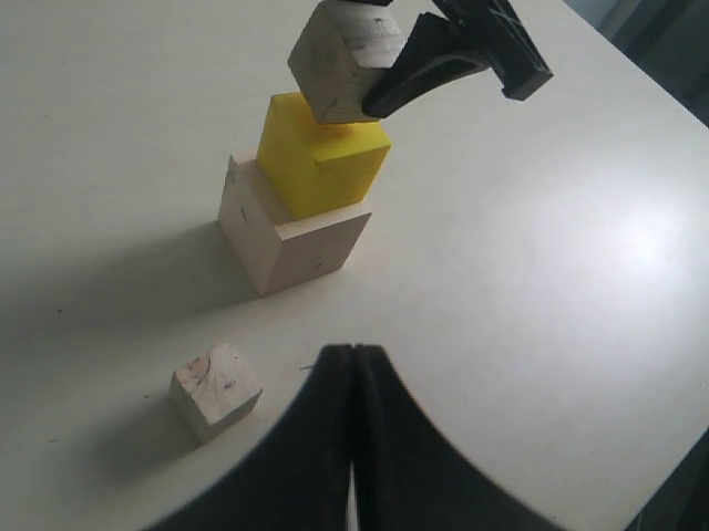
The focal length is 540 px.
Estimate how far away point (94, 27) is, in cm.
53.9
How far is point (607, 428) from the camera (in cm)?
44.9
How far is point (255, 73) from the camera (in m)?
0.57
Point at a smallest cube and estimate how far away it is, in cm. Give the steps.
Pixel: (216, 389)
Opposite edges: (181, 413), (248, 367)
Span in the image = √((248 - 181)² + (413 - 367)²) = 81 px
Physical span ≈ 5.1 cm
Distance from the camera = focal length × physical span / span in the image = 540 × 5.1 / 81 = 34.0 cm
